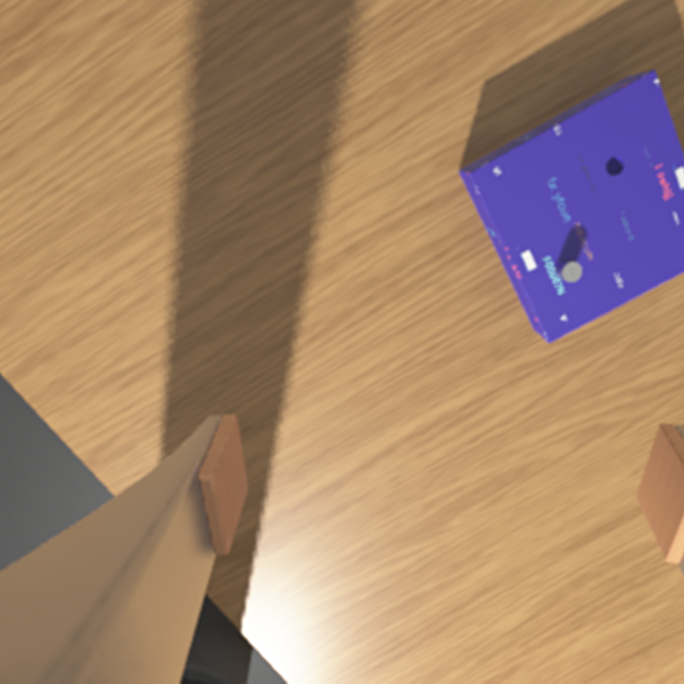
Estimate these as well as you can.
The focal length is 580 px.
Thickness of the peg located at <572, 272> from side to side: 0.5 inches
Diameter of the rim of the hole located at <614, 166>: 0.4 inches
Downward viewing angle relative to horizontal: 72 degrees
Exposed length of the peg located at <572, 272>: 0.5 inches
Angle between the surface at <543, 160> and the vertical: 90 degrees
